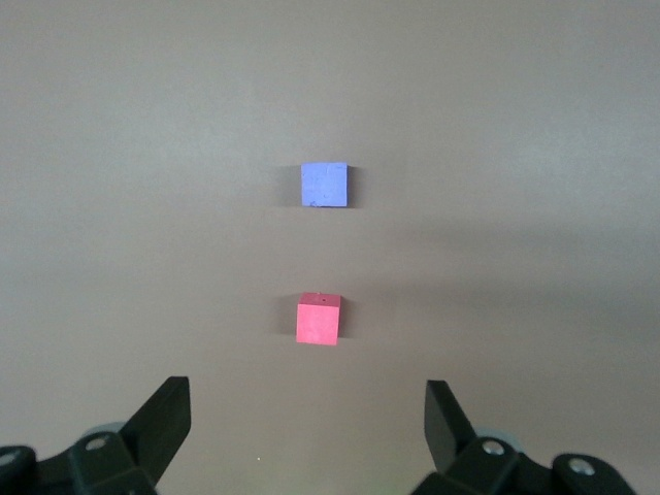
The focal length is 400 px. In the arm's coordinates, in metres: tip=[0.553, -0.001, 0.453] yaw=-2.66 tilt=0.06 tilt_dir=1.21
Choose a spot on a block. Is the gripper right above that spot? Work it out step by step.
Block: at (317, 327)
Going straight down, the gripper lands at: (340, 254)
Error right in the image ≈ -0.034 m
Error up in the image ≈ -0.099 m
Image right, in the arm's axes = (cos(yaw), sin(yaw)) = (cos(-2.66), sin(-2.66)) = (-0.886, -0.463)
Image up, in the arm's axes = (-sin(yaw), cos(yaw)) = (0.463, -0.886)
Move = error right × image right + error up × image up = -0.034 × (-0.886, -0.463) + (-0.099) × (0.463, -0.886) = (-0.016, 0.103) m
Target = tip + move = (0.553, -0.001) + (-0.016, 0.103) = (0.537, 0.102) m
Distance to move = √((-0.016)² + 0.103²) = 0.104 m
Lined up (within 0.02 m)? 0.104 ≥ 0.02, so no
